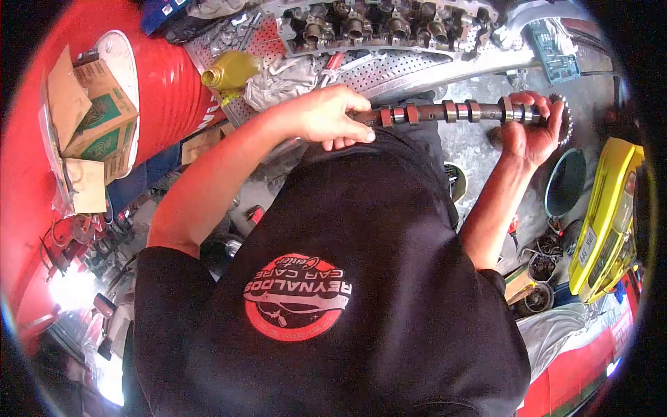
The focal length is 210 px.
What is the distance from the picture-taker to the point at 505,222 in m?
0.237

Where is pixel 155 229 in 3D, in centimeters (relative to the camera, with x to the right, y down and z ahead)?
(-21.5, 1.7, 21.1)

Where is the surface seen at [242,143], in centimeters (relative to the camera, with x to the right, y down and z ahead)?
(-9.1, -8.0, 21.6)

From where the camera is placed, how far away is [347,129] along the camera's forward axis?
0.234 meters

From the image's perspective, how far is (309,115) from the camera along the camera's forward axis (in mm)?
221

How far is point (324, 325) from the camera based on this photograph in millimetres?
127

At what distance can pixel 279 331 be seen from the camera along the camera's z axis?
0.124m

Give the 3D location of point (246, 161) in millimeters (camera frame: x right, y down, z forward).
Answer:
(-91, -64, 234)

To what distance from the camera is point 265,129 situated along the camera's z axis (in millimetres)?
215

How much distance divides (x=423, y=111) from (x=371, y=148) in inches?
3.72

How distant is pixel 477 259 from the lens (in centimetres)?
27.6

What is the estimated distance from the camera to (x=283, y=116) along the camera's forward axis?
0.703ft

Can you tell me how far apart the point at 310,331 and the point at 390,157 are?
0.791 ft

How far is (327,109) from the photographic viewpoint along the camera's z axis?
0.723ft
